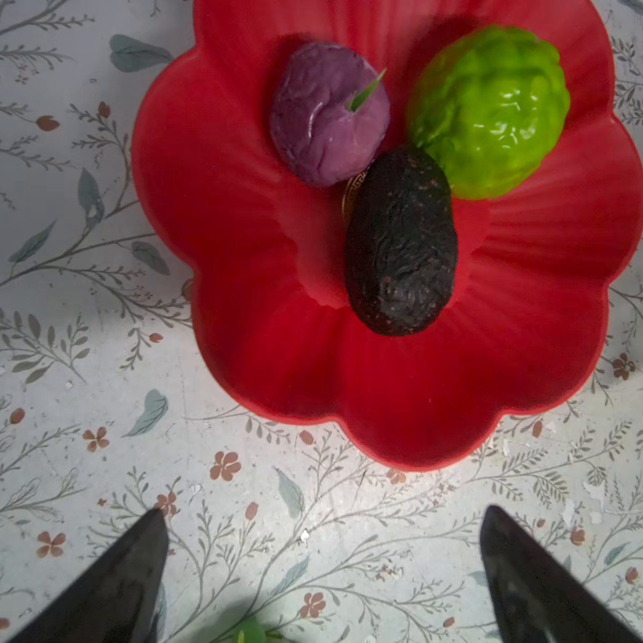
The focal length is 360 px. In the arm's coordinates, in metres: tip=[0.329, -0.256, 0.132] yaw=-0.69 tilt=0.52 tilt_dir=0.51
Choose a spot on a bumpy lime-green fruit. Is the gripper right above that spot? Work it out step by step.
Bumpy lime-green fruit: at (487, 108)
Going straight down, the gripper lands at: (277, 419)
Gap right in the picture ~ 0.086 m
Gap up in the picture ~ 0.139 m
Picture right, in the arm's axes = (cos(yaw), sin(yaw)) = (cos(-0.69), sin(-0.69)) = (0.771, -0.637)
Picture up, in the arm's axes = (-sin(yaw), cos(yaw)) = (0.637, 0.771)
Move = gap right * picture right + gap up * picture up = 0.086 * (0.771, -0.637) + 0.139 * (0.637, 0.771) = (0.155, 0.052) m
Target = tip + move = (0.329, -0.256) + (0.155, 0.052) = (0.484, -0.204) m
Distance to move = sqrt(0.155**2 + 0.052**2) = 0.163 m
Lined up (within 0.02 m)? 0.163 >= 0.02, so no
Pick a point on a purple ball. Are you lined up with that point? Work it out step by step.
Purple ball: at (327, 139)
Going straight down, the gripper lands at: (277, 419)
Gap right in the picture ~ 0.018 m
Gap up in the picture ~ 0.128 m
Picture right, in the arm's axes = (cos(yaw), sin(yaw)) = (cos(-0.69), sin(-0.69)) = (0.771, -0.637)
Picture up, in the arm's axes = (-sin(yaw), cos(yaw)) = (0.637, 0.771)
Move = gap right * picture right + gap up * picture up = 0.018 * (0.771, -0.637) + 0.128 * (0.637, 0.771) = (0.095, 0.087) m
Target = tip + move = (0.329, -0.256) + (0.095, 0.087) = (0.424, -0.169) m
Distance to move = sqrt(0.095**2 + 0.087**2) = 0.129 m
Lined up (within 0.02 m)? 0.129 >= 0.02, so no
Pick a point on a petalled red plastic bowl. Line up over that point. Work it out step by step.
Petalled red plastic bowl: at (419, 394)
Going straight down, the gripper lands at: (277, 419)
Gap right in the picture ~ 0.077 m
Gap up in the picture ~ 0.015 m
Picture right, in the arm's axes = (cos(yaw), sin(yaw)) = (cos(-0.69), sin(-0.69)) = (0.771, -0.637)
Picture up, in the arm's axes = (-sin(yaw), cos(yaw)) = (0.637, 0.771)
Move = gap right * picture right + gap up * picture up = 0.077 * (0.771, -0.637) + 0.015 * (0.637, 0.771) = (0.069, -0.037) m
Target = tip + move = (0.329, -0.256) + (0.069, -0.037) = (0.398, -0.293) m
Distance to move = sqrt(0.069**2 + (-0.037)**2) = 0.078 m
Lined up before the move (within 0.02 m)? 0.078 >= 0.02, so no
